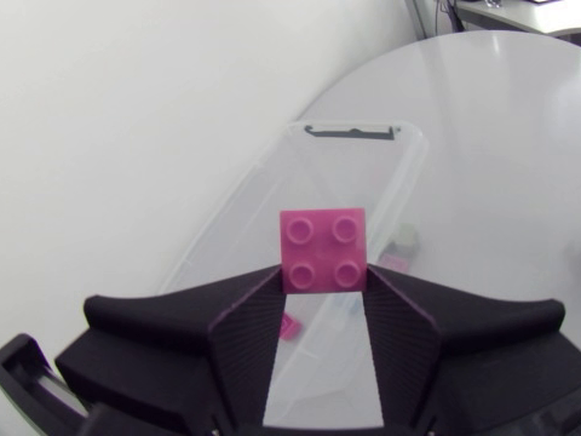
### I'm wondering whether the pink brick at (x=323, y=234) is less wide than 5 centimeters.
yes

### Estimate depth: the pink brick at (x=323, y=234).
10 centimeters

